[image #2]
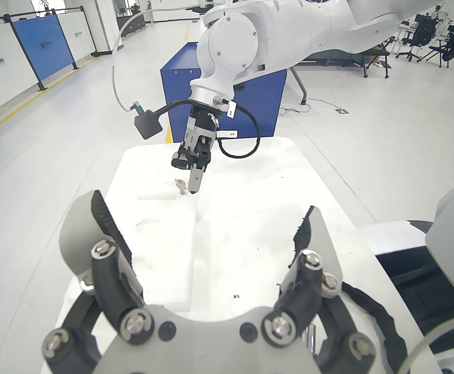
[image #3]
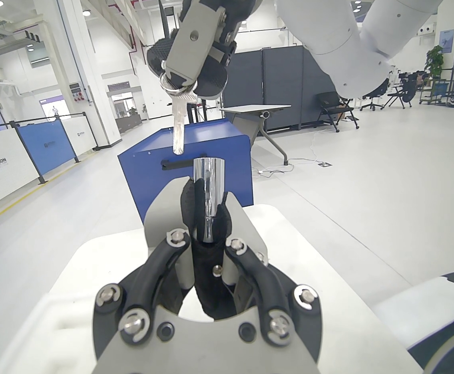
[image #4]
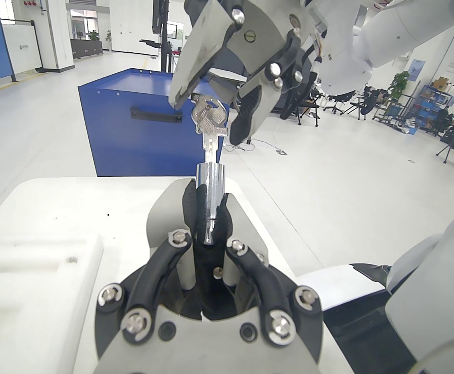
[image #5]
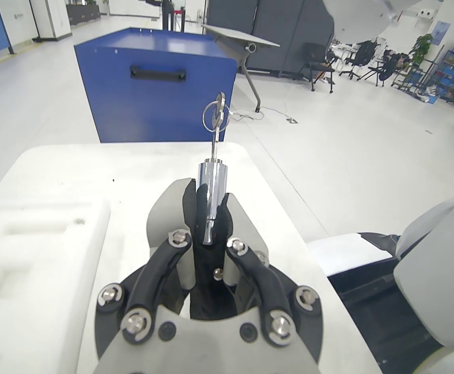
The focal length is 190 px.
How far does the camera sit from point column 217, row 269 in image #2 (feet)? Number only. 1.2
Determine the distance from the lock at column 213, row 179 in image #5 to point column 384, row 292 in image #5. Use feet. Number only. 2.5
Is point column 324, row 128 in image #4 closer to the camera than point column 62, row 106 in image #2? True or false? false
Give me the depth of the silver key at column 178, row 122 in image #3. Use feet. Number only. 0.4
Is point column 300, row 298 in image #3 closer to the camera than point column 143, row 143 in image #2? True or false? true
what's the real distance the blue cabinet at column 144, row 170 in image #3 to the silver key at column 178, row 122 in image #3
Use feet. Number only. 1.7
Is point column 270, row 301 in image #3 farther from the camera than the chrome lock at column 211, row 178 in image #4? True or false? false
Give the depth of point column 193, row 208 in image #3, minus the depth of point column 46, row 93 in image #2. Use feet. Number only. -9.5
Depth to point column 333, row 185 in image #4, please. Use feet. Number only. 7.3
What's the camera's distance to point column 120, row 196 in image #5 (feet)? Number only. 1.2
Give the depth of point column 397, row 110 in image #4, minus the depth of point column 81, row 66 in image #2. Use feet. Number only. 5.3
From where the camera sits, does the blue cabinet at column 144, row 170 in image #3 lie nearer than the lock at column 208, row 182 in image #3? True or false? false
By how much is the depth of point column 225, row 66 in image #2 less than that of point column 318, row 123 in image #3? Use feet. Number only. 14.1
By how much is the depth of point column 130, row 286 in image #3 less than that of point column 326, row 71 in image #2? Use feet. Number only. 12.1
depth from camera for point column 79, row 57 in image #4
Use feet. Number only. 17.5
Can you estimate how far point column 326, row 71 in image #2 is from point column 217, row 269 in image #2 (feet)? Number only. 14.9
